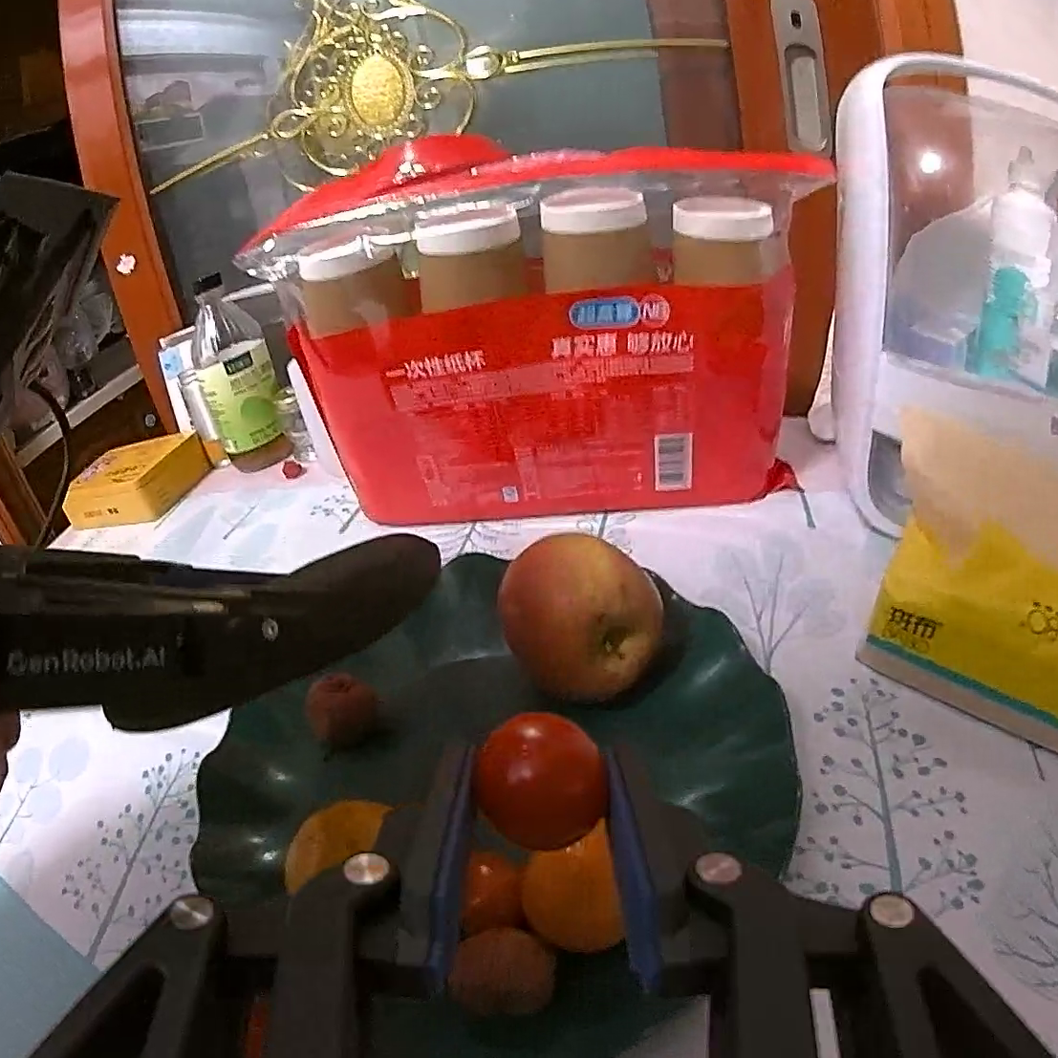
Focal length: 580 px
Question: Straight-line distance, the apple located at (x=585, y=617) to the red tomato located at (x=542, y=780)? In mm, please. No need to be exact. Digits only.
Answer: 112

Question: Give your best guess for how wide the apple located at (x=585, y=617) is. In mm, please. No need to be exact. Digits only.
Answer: 63

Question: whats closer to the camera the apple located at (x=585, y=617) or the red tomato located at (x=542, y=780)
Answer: red tomato

